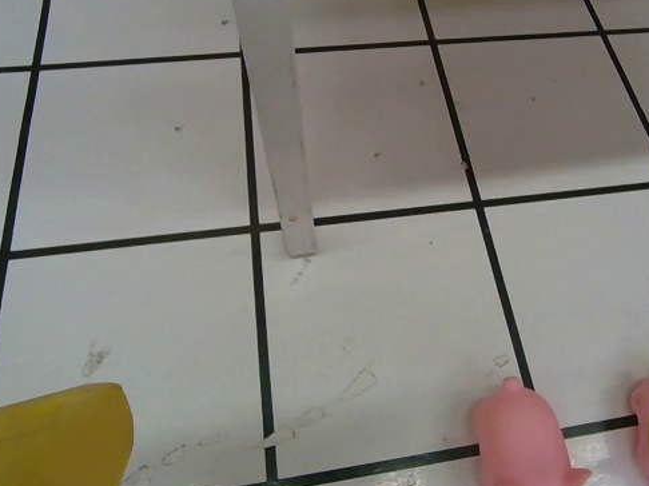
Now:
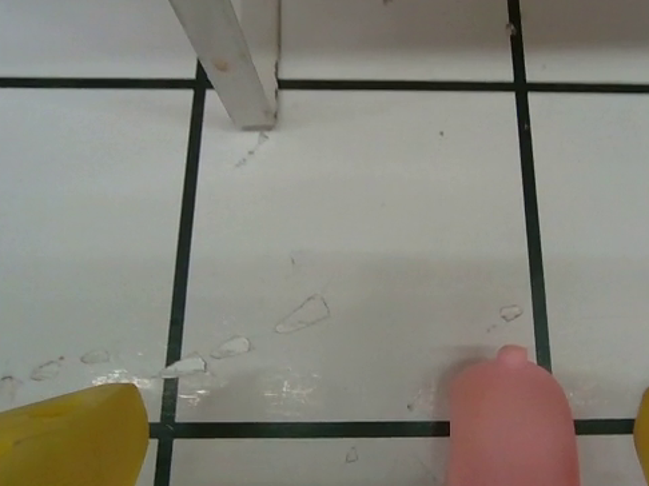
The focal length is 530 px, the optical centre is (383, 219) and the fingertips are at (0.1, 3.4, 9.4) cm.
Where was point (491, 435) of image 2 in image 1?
[508, 437]
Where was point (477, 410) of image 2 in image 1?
[496, 423]
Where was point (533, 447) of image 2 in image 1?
[537, 441]
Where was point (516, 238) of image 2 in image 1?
[495, 307]
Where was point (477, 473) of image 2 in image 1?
[504, 466]
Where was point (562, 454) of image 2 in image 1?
[556, 444]
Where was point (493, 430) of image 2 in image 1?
[509, 434]
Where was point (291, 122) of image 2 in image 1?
[325, 248]
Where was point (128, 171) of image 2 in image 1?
[212, 299]
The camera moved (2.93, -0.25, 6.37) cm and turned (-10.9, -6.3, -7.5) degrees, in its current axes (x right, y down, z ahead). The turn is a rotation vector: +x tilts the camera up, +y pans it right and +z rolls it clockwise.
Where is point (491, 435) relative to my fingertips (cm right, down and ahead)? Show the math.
Match in image 1: (508, 437)
Lens distortion: small
Corrected for the turn = (508, 437) rotated by (10.9, 6.3, 7.5) degrees = (539, 348)
Shift in y = 348 - 435 = -87 px
Pixels from centre = 348 - 219 = 129 px
Depth = (focal length · move down - pixels from centre · move ahead) / shift = (530 · (-0.25) - 129 · 6.37) / (-87) = (-132.5 - 821.73) / (-87) = -954.23 / (-87) = 11.0 cm
Right of the camera = (x - centre x) · depth / focal length = (491 - 383) · 11.0 / 530 = 2.2 cm
Down from the camera = (y - centre y) · depth / focal length = (435 - 219) · 11.0 / 530 = 4.5 cm
Offset = (right, down, depth) - fingertips = (2.2, 4.5, 11.0) - (0.1, 3.4, 9.4) = (2.1, 1.1, 1.6) cm
Between the fingers? maybe
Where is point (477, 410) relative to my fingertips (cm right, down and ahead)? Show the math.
Match in image 1: (496, 423)
Lens distortion: small
Corrected for the turn = (496, 423) rotated by (10.9, 6.3, 7.5) degrees = (530, 334)
Shift in y = 334 - 410 = -76 px
Pixels from centre = 334 - 219 = 115 px
Depth = (focal length · move down - pixels from centre · move ahead) / shift = (530 · (-0.25) - 115 · 6.37) / (-76) = (-132.5 - 732.55) / (-76) = -865.05 / (-76) = 11.4 cm
Right of the camera = (x - centre x) · depth / focal length = (477 - 383) · 11.4 / 530 = 2.0 cm
Down from the camera = (y - centre y) · depth / focal length = (410 - 219) · 11.4 / 530 = 4.1 cm
Offset = (right, down, depth) - fingertips = (2.0, 4.1, 11.4) - (0.1, 3.4, 9.4) = (1.9, 0.7, 2.0) cm
Between the fingers? no
